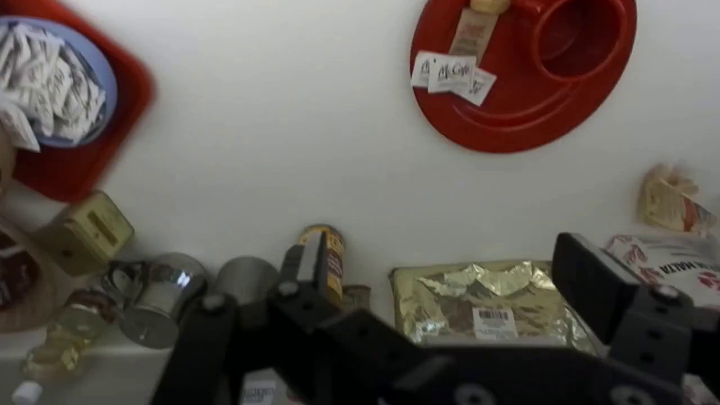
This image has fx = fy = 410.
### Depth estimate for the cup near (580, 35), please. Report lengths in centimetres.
48.9 cm from the camera.

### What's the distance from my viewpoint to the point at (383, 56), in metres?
The point at (383, 56) sits about 0.510 m away.

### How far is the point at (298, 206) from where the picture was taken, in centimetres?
About 62.9 cm from the camera.

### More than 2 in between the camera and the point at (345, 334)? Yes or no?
yes

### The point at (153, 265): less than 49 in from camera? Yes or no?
yes

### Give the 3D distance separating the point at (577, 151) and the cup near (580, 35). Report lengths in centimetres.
About 15.6 cm, straight-line.

